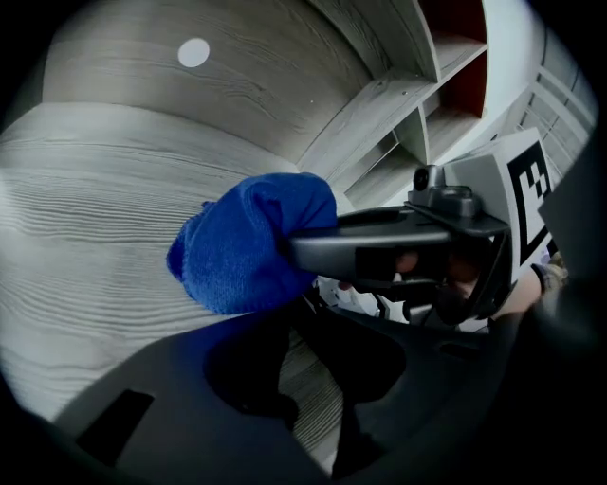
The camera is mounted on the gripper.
The direct distance between the cloth located at (248,242) and point (370,134) works out to 28 centimeters.
For the cloth located at (248,242) versus point (268,124), the deeper object is point (268,124).
From the viewpoint, point (370,134) is farther than point (197,271) by approximately 15 centimeters.
Judging by eye, point (317,247) is 7 centimeters from the camera.
Checking point (365,279) against point (316,285), the farther from the camera turns out to be point (316,285).
Point (333,263) has a depth from the camera of 7 centimeters.
Measured point to point, point (268,124) and point (365,279) are 32 centimeters apart.
